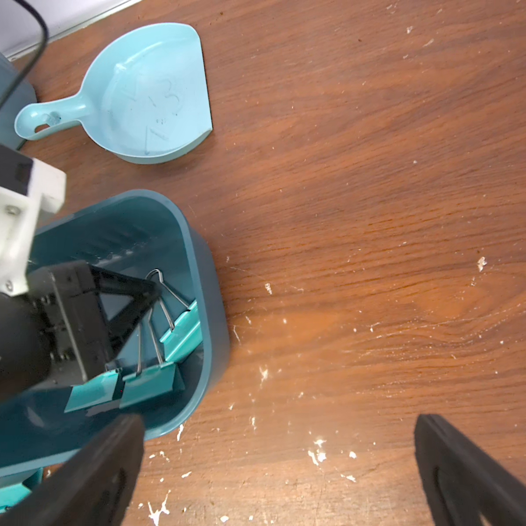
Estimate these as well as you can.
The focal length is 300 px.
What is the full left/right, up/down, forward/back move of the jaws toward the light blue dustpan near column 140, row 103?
0.137 m to the left / 0.091 m up / 0.301 m forward.

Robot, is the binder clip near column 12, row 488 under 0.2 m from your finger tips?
No.

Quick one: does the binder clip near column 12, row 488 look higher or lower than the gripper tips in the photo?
Lower.

